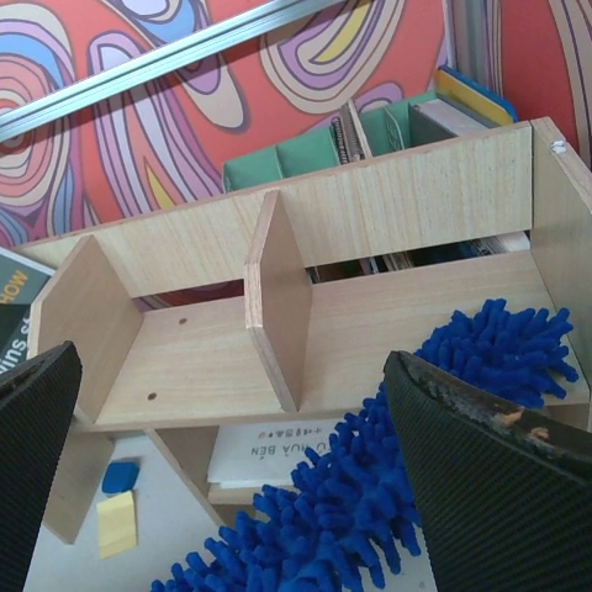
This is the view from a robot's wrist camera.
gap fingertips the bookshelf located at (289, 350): 8.2 inches
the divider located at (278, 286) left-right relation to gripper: right
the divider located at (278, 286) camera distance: 13.8 inches
